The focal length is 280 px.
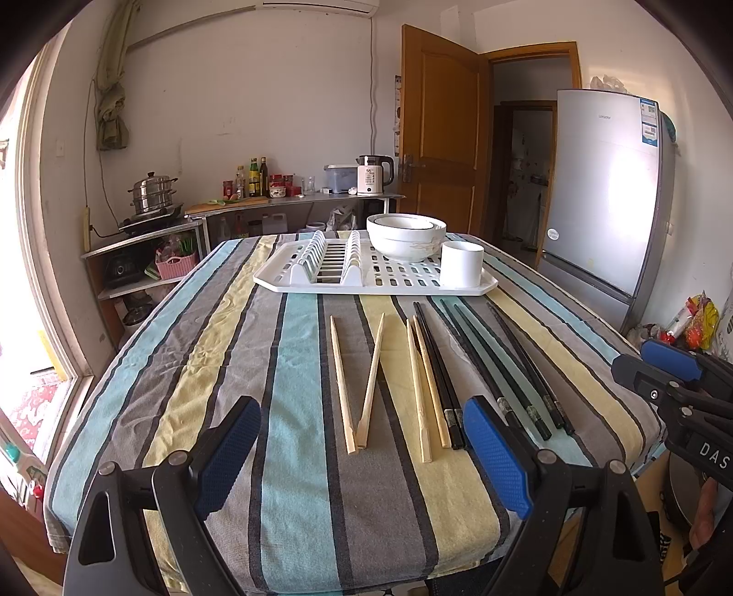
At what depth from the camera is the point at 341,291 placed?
1.279 ft

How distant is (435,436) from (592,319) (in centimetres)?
39.3

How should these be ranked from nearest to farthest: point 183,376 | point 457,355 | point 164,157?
point 183,376, point 457,355, point 164,157

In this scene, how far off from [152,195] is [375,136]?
1495 millimetres

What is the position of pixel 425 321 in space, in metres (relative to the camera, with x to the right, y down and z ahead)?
(0.077, 0.000, 0.344)

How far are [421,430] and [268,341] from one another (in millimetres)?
191

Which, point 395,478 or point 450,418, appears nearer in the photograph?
point 395,478

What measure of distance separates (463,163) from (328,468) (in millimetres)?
2057

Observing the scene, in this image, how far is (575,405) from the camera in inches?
8.45

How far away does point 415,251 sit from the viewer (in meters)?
0.488

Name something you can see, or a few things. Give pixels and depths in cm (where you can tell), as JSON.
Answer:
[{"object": "kettle", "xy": [374, 177], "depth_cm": 141.1}, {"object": "white utensil cup", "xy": [462, 265], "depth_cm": 40.1}, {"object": "steamer pot", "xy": [149, 193], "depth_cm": 104.1}, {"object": "white dish rack", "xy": [321, 287], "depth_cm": 39.5}, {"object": "open wooden door", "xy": [440, 129], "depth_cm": 147.3}, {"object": "silver fridge", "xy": [605, 193]}]

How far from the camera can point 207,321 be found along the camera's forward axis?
333 millimetres

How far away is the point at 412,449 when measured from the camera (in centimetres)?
18.9

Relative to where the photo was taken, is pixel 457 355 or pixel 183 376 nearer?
pixel 183 376

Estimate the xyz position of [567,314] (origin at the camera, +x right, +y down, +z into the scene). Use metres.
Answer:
(0.345, -0.012, 0.384)

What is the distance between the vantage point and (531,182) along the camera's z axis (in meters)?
3.134

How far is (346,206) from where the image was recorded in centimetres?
165.2

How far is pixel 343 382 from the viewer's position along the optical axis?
0.804 ft
